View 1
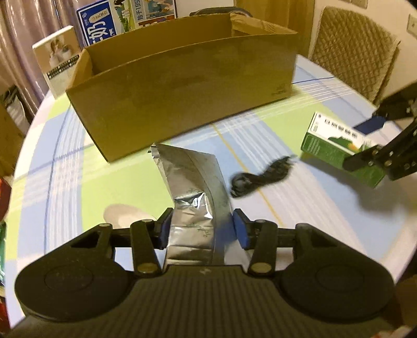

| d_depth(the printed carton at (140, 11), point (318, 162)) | 15 cm |
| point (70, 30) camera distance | 33 cm |
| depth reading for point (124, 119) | 21 cm |
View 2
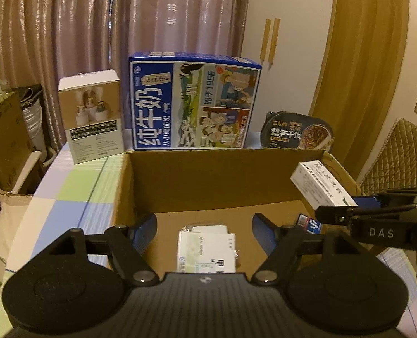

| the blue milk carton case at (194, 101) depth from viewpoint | 43 cm |
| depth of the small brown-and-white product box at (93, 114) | 38 cm |
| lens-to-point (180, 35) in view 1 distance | 34 cm |
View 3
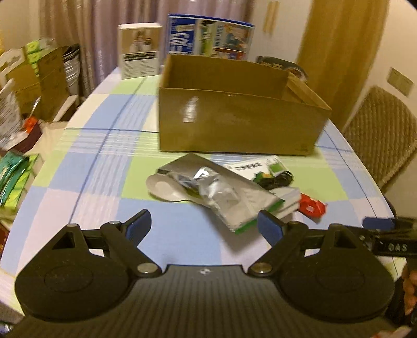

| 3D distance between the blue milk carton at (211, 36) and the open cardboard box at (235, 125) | 41 cm |
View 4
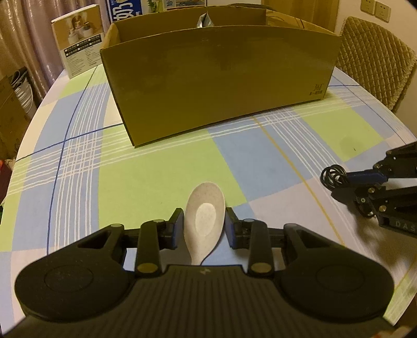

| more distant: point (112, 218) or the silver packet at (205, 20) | the silver packet at (205, 20) |
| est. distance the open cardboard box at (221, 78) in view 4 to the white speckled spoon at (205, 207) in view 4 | 14 cm |
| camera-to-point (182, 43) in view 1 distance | 35 cm |
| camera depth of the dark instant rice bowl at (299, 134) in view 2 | 49 cm |
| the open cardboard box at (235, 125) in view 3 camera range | 33 cm |
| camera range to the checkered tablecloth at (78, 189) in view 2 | 36 cm |
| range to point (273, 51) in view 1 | 22 cm |
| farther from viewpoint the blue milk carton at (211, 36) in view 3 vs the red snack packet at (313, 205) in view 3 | the blue milk carton |
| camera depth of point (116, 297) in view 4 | 4 cm |
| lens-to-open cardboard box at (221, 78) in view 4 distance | 20 cm |
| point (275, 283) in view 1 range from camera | 5 cm |
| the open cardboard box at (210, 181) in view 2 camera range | 32 cm |
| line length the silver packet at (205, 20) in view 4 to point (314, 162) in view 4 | 26 cm |
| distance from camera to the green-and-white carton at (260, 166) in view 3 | 32 cm |
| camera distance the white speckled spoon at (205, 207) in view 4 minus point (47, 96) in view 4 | -20 cm |
